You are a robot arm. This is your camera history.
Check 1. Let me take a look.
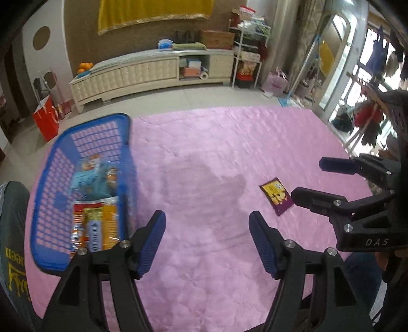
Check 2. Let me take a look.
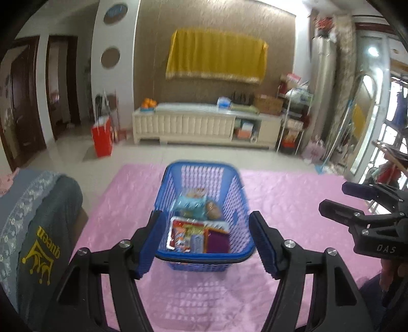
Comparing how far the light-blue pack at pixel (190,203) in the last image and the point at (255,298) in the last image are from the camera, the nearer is the point at (255,298) in the last image.
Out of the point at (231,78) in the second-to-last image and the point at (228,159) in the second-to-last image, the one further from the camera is the point at (231,78) in the second-to-last image.
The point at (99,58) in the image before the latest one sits 109 centimeters from the camera.
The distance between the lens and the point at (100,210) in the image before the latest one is 23 centimeters.
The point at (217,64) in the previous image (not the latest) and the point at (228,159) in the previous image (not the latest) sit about 147 centimeters from each other.
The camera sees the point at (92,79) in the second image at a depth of 143 centimeters.
